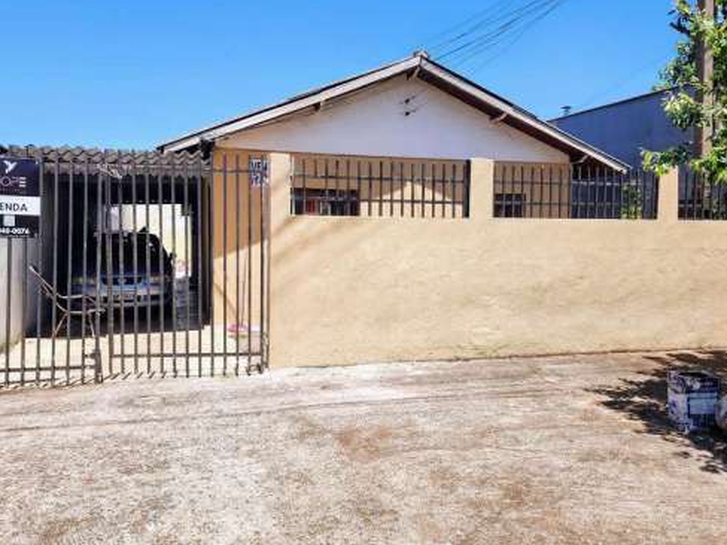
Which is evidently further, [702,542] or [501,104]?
[501,104]

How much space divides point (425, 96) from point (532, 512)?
31.9ft

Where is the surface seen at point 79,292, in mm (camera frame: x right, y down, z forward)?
(-4588, 324, 10021)

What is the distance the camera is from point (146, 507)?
385cm

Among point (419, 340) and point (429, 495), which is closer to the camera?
point (429, 495)

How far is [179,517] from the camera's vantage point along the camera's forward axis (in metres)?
3.71

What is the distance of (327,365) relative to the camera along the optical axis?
744 cm

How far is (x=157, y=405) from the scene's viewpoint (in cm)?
595

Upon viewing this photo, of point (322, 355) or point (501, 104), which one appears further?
point (501, 104)

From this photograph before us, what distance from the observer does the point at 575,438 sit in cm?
507

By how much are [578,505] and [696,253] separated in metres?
5.82

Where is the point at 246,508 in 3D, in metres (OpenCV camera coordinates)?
(-0.72, 1.47, 3.82)

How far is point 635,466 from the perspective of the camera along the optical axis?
4.44 meters

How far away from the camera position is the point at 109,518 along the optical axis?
369cm

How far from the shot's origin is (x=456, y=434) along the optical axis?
5.18 metres

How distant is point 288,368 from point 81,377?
2.26 metres

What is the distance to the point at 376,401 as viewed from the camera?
20.0ft

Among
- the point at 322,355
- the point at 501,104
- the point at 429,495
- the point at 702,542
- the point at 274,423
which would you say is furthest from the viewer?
the point at 501,104

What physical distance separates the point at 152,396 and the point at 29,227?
2.14 meters

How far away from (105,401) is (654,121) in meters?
17.7

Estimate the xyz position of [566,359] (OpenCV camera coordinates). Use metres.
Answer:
(2.66, 1.14, 7.91)

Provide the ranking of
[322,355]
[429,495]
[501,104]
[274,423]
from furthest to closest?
[501,104] > [322,355] > [274,423] > [429,495]

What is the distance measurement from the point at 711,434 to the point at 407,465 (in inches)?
104
